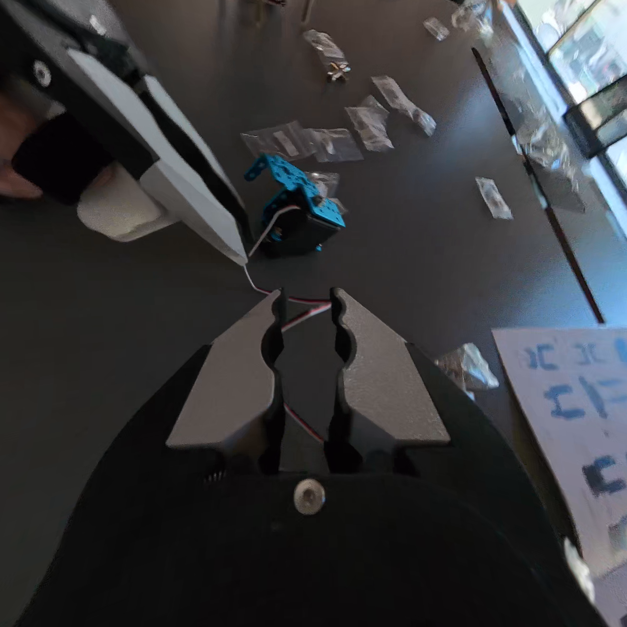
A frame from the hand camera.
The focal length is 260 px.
- the point at [314, 55] z-depth (centimeters): 32.2
- distance from the point at [207, 302] to the point at [618, 184] (centimeters): 395.9
- lens-to-point at [296, 405] distance (centimeters): 17.9
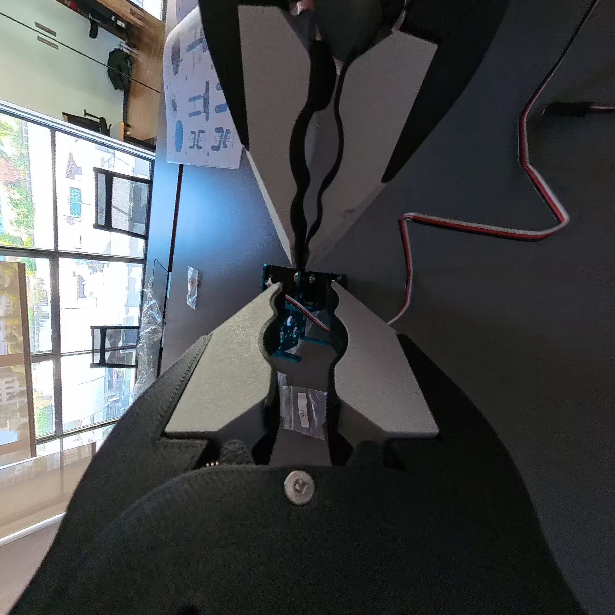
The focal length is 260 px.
- the point at [22, 126] z-depth (centimeters): 223.3
- distance from the point at [394, 395] to the point at [22, 126] (centimeters): 366.0
- lens-to-point at [493, 16] distance (centimeters): 7.1
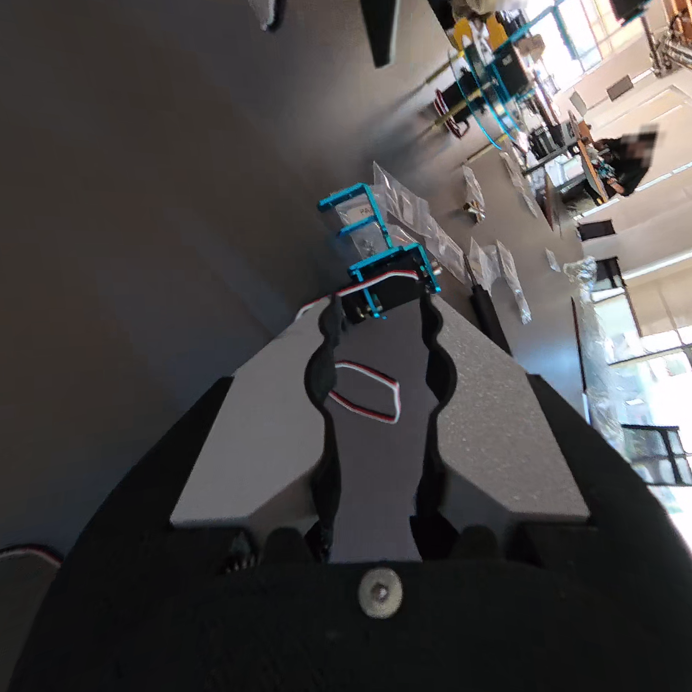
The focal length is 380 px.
- the point at [613, 367] z-depth (centimeters): 401.6
- distance from the point at [486, 468] to the point at [613, 367] (centimeters): 500.6
- lens-to-point at [659, 378] distance (centimeters): 356.7
